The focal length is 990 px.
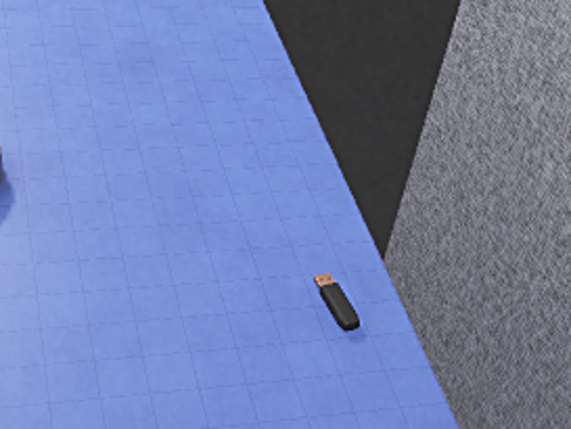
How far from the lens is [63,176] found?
0.733 metres

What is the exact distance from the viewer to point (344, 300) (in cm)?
66.4

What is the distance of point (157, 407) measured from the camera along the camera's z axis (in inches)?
22.94

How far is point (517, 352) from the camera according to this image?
1.078 meters

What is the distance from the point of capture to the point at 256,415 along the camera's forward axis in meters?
0.589

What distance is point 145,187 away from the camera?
73.8cm
